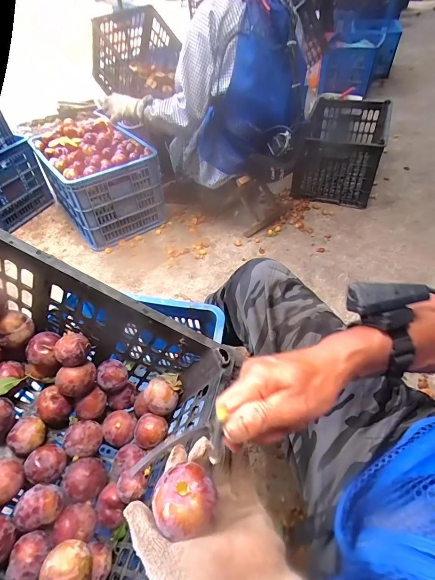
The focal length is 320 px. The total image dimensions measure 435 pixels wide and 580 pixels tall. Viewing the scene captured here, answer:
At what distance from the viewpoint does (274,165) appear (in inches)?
45.69

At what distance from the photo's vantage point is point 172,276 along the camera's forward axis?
47.67 inches

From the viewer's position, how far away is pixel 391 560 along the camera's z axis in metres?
0.226

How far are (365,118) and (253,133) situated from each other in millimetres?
1142

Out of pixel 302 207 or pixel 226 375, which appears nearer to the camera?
pixel 226 375

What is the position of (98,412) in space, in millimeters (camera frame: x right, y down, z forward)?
(-208, 215, 552)

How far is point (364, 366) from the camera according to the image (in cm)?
29.5

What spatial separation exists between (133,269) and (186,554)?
3.561 ft

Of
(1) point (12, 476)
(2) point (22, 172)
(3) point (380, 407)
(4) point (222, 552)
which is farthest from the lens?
(2) point (22, 172)

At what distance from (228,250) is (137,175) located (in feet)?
1.509

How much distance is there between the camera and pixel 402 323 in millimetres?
304

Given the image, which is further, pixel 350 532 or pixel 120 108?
pixel 120 108

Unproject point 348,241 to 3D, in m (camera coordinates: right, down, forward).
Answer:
(0.531, -0.195, 1.278)

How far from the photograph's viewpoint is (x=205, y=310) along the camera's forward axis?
0.659m

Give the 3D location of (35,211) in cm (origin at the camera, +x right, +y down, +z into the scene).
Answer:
(-89.4, -38.5, 155.2)

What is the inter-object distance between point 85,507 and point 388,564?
1.427 ft

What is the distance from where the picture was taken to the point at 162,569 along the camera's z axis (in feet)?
0.809

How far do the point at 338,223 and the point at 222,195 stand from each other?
544 millimetres

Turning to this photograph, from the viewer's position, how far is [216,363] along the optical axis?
474 millimetres

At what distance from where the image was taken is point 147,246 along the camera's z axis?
1.351 meters

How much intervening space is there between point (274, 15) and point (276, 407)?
38.48 inches

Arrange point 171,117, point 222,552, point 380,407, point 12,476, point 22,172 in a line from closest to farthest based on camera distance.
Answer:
point 222,552 < point 380,407 < point 12,476 < point 171,117 < point 22,172
